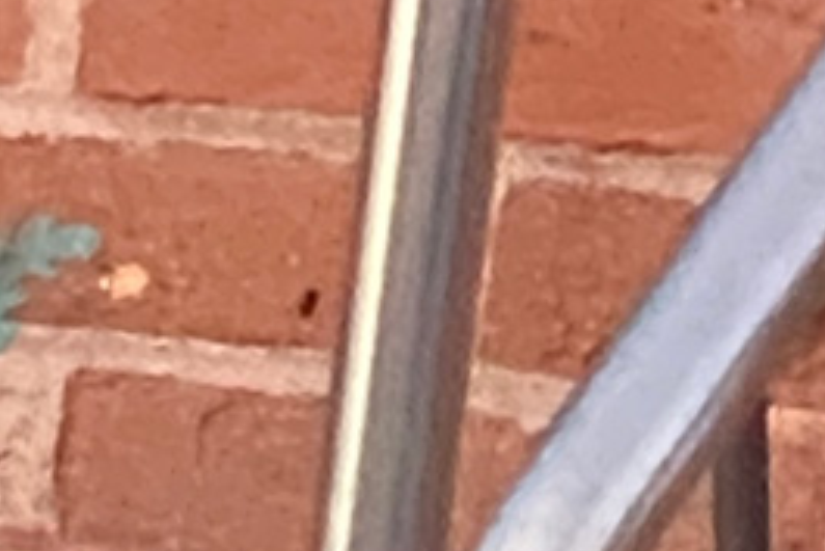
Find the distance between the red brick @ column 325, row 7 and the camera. 2.61 metres
